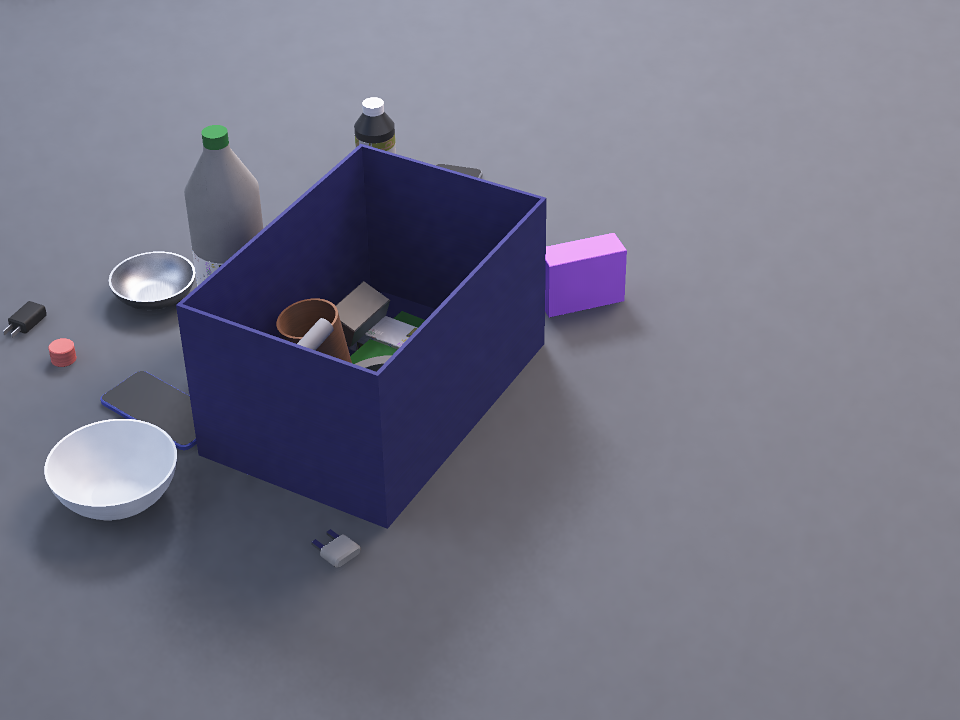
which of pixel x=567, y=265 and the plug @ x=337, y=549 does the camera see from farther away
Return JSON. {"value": "pixel x=567, y=265"}
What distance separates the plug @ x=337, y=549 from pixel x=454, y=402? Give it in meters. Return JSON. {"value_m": 0.23}
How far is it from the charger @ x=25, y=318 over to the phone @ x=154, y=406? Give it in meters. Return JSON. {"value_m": 0.25}
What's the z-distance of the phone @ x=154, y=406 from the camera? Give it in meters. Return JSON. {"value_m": 2.11}
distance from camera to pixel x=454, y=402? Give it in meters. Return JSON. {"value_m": 2.01}
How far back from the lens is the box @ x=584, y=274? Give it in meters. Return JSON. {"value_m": 2.23}
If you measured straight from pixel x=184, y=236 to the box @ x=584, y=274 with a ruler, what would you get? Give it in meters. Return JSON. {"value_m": 0.57}
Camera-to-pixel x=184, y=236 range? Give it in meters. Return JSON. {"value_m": 2.40}
